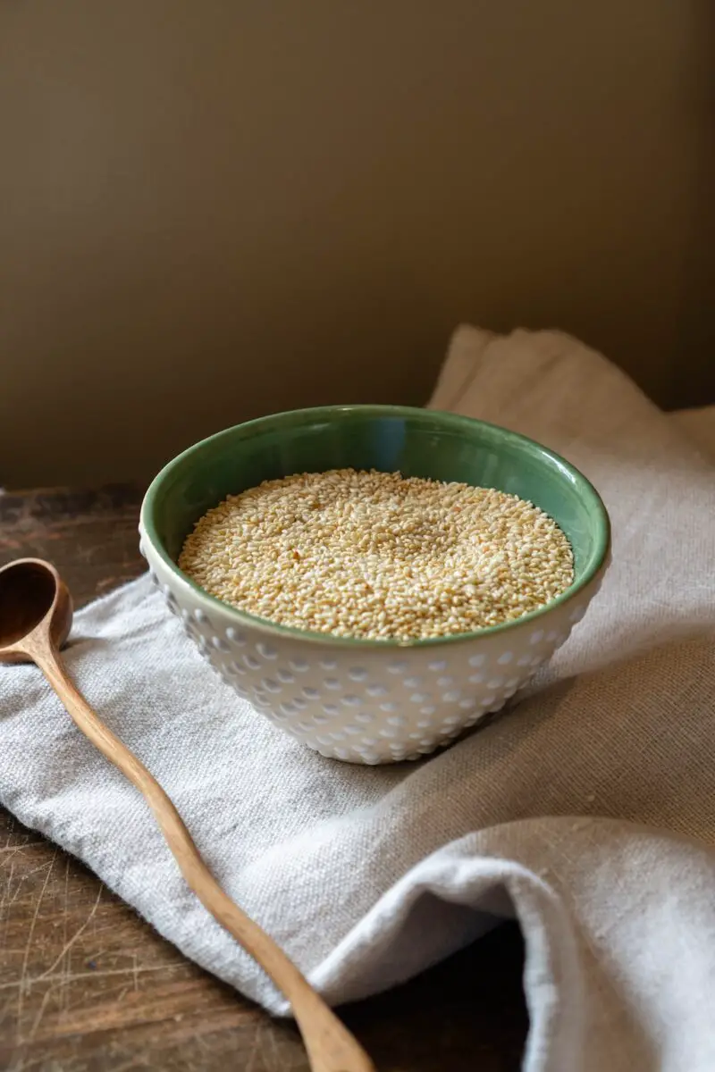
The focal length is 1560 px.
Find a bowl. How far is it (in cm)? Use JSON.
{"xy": [349, 669], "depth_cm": 43.4}
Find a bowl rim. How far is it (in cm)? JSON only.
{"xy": [361, 641], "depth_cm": 43.0}
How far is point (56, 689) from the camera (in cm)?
51.6
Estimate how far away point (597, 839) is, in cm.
43.1
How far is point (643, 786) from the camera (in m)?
0.465
